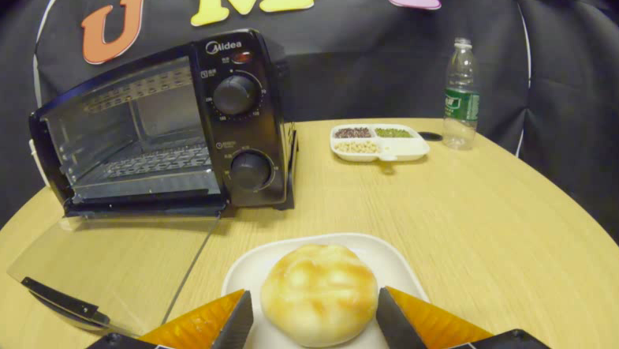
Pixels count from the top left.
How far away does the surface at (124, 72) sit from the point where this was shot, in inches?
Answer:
6.8 inches, roughly.
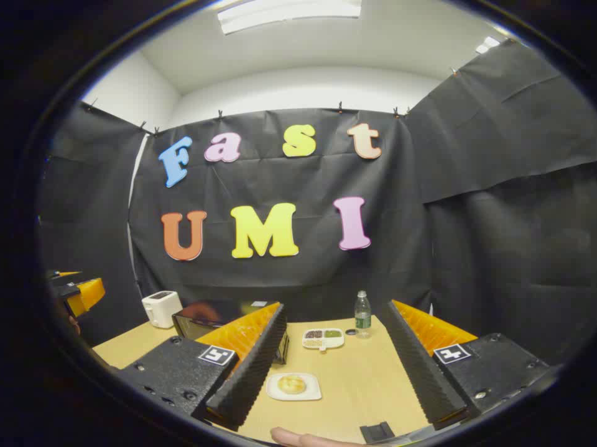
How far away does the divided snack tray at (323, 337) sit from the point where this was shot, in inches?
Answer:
25.1 inches, roughly.
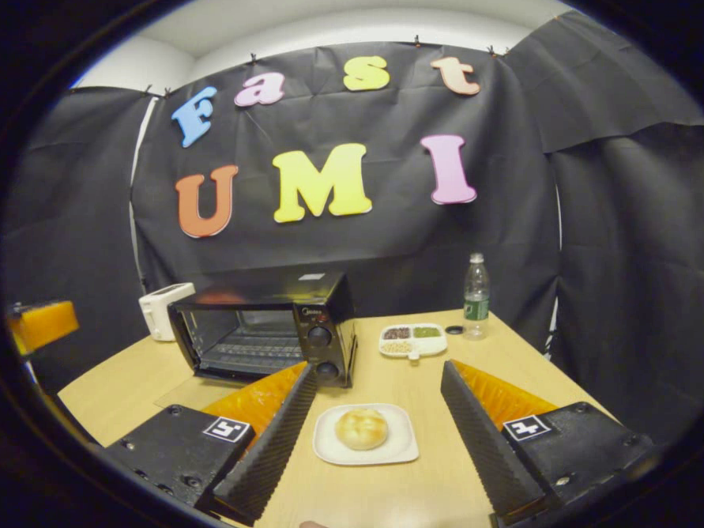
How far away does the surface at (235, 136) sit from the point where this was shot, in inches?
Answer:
32.7 inches, roughly.
